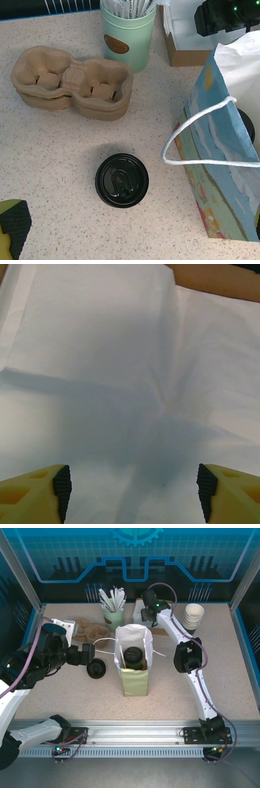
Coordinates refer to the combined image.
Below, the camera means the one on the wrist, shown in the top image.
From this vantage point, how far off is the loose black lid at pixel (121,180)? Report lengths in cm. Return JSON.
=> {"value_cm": 40}
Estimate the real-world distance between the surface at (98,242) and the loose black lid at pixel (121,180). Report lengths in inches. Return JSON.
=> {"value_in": 4}
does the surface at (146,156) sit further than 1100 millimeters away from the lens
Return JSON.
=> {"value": false}
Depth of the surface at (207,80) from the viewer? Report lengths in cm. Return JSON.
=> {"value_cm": 26}
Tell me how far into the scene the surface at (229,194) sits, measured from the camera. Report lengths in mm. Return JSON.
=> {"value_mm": 279}
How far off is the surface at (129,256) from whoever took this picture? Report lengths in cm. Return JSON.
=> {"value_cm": 39}
